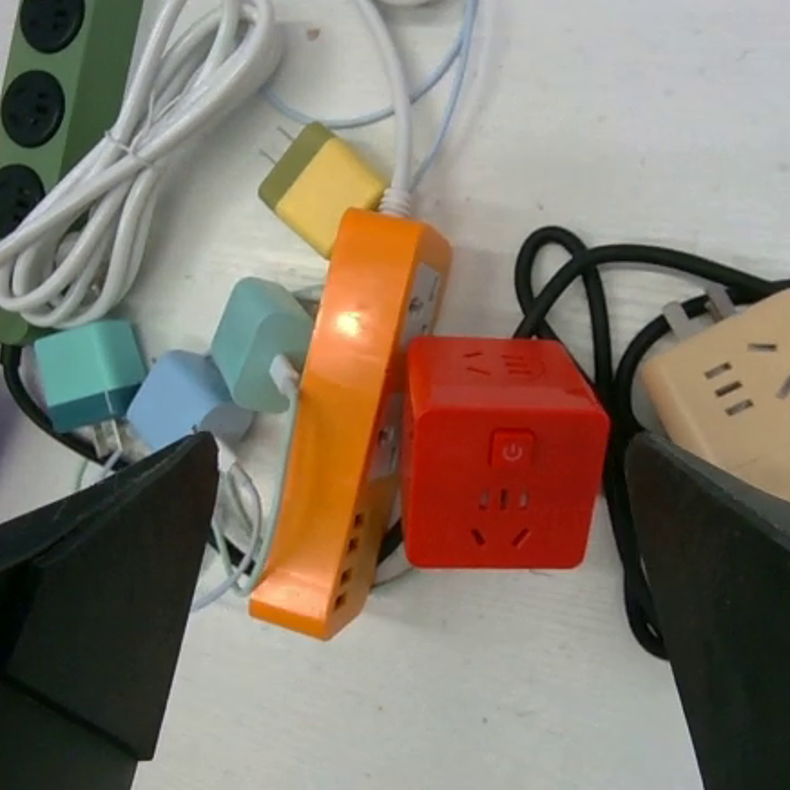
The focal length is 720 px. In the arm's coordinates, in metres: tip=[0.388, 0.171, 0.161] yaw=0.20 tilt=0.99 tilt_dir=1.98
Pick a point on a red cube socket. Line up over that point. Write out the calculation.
Red cube socket: at (502, 457)
Going straight down, the gripper lands at: (490, 444)
Offset right in the picture ~ 0.003 m
Offset up in the picture ~ -0.004 m
Picture right, in the arm's axes = (cos(yaw), sin(yaw)) = (cos(0.20), sin(0.20)) = (0.980, 0.199)
Picture up, in the arm's axes = (-sin(yaw), cos(yaw)) = (-0.199, 0.980)
Move = offset right * picture right + offset up * picture up = 0.003 * (0.980, 0.199) + (-0.004) * (-0.199, 0.980) = (0.004, -0.003) m
New position = tip + move = (0.388, 0.171) + (0.004, -0.003) = (0.392, 0.168) m
Distance to move = sqrt(0.004**2 + (-0.003)**2) = 0.005 m
Lined up to begin with (within 0.02 m)? 0.005 < 0.02, so yes
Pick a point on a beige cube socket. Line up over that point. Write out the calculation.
Beige cube socket: at (767, 392)
Going straight down, the gripper lands at: (490, 444)
Offset right in the picture ~ 0.078 m
Offset up in the picture ~ 0.015 m
Picture right, in the arm's axes = (cos(yaw), sin(yaw)) = (cos(0.20), sin(0.20)) = (0.980, 0.199)
Picture up, in the arm's axes = (-sin(yaw), cos(yaw)) = (-0.199, 0.980)
Move = offset right * picture right + offset up * picture up = 0.078 * (0.980, 0.199) + 0.015 * (-0.199, 0.980) = (0.073, 0.030) m
New position = tip + move = (0.388, 0.171) + (0.073, 0.030) = (0.461, 0.201) m
Distance to move = sqrt(0.073**2 + 0.030**2) = 0.079 m
Lined up to begin with (within 0.02 m)? 0.079 >= 0.02, so no
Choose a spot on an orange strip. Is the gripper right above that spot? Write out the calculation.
Orange strip: at (350, 430)
Going straight down, the gripper lands at: (490, 444)
Offset right in the picture ~ -0.056 m
Offset up in the picture ~ 0.004 m
Picture right, in the arm's axes = (cos(yaw), sin(yaw)) = (cos(0.20), sin(0.20)) = (0.980, 0.199)
Picture up, in the arm's axes = (-sin(yaw), cos(yaw)) = (-0.199, 0.980)
Move = offset right * picture right + offset up * picture up = -0.056 * (0.980, 0.199) + 0.004 * (-0.199, 0.980) = (-0.056, -0.007) m
New position = tip + move = (0.388, 0.171) + (-0.056, -0.007) = (0.332, 0.164) m
Distance to move = sqrt((-0.056)**2 + (-0.007)**2) = 0.056 m
Lined up (within 0.02 m)? 0.056 >= 0.02, so no
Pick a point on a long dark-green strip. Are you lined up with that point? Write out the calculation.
Long dark-green strip: at (60, 84)
Going straight down, the gripper lands at: (490, 444)
Offset right in the picture ~ -0.210 m
Offset up in the picture ~ 0.163 m
Picture right, in the arm's axes = (cos(yaw), sin(yaw)) = (cos(0.20), sin(0.20)) = (0.980, 0.199)
Picture up, in the arm's axes = (-sin(yaw), cos(yaw)) = (-0.199, 0.980)
Move = offset right * picture right + offset up * picture up = -0.210 * (0.980, 0.199) + 0.163 * (-0.199, 0.980) = (-0.238, 0.118) m
New position = tip + move = (0.388, 0.171) + (-0.238, 0.118) = (0.150, 0.289) m
Distance to move = sqrt((-0.238)**2 + 0.118**2) = 0.266 m
Lined up (within 0.02 m)? 0.266 >= 0.02, so no
